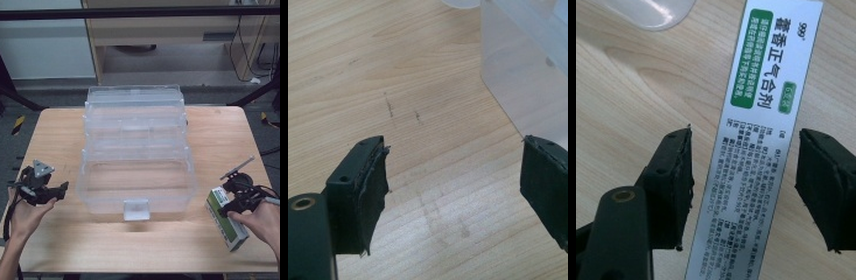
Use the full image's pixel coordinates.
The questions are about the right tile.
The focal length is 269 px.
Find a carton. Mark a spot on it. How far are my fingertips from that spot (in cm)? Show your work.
Where the fingertips would meet: pixel (743, 147), depth ≈ 11.2 cm
Carton: pixel (758, 145), depth ≈ 8.2 cm
Ahead = object depth − fingertip depth = 8.2 − 11.2 = -3.0 cm
Right of the fingertips ≈ 0.2 cm
Down from the fingertips ≈ -0.3 cm
Distance = √(ahead² + right² + down²) = √((-3.0)² + 0.2² + (-0.3)²) = 3.0 cm
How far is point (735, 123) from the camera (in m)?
0.082
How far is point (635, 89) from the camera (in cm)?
19.2
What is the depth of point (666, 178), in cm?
7.2
